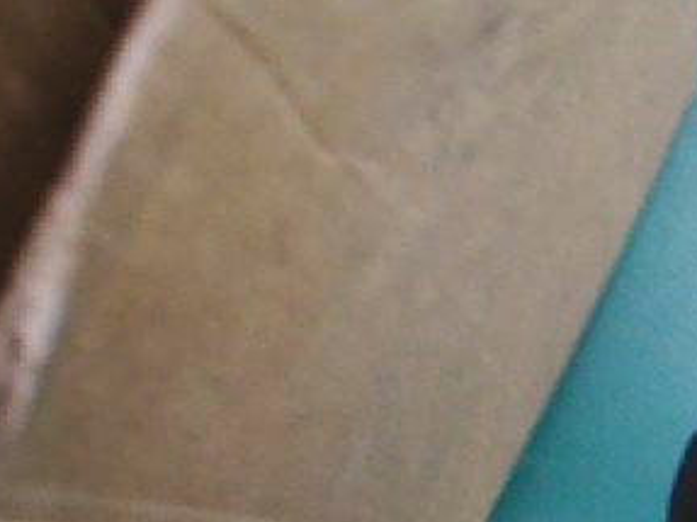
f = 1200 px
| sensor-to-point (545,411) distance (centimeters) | 24 |
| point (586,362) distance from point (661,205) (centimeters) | 3 |
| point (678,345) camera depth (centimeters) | 24 |
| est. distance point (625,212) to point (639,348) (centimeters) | 3 |
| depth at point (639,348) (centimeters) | 24 |
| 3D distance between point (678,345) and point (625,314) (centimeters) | 1 |
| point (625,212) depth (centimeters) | 22 |
